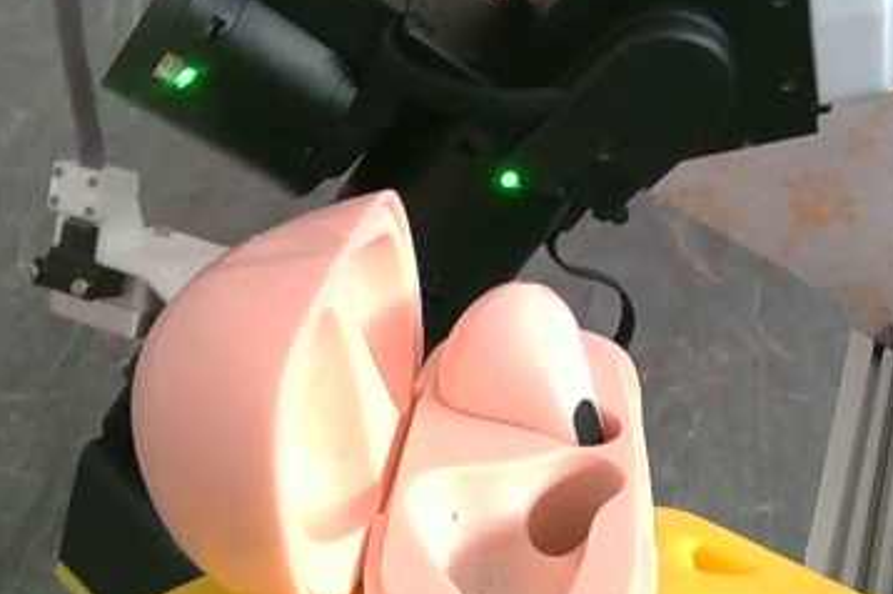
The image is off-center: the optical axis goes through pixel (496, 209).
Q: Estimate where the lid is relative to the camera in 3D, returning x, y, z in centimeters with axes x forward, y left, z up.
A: (6.1, 1.4, -1.1)
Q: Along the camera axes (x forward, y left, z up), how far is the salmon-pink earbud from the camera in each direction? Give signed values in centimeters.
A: (8.3, -0.1, -1.3)
